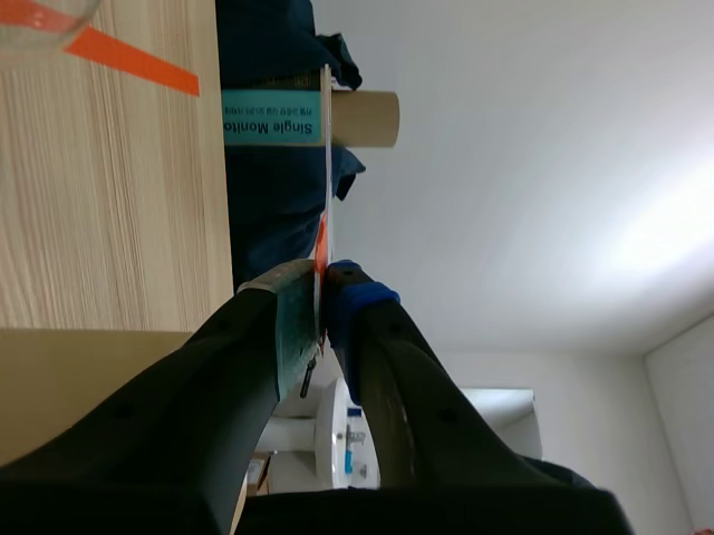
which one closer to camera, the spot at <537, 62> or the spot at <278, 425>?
The spot at <537, 62>
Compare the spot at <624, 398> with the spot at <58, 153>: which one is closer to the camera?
The spot at <58, 153>
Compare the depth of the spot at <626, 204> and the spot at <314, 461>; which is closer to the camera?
The spot at <626, 204>
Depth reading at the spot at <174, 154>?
Roughly 37 cm
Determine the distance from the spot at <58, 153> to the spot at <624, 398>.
Roughly 306 cm
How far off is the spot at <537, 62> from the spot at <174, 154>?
Roughly 100 cm
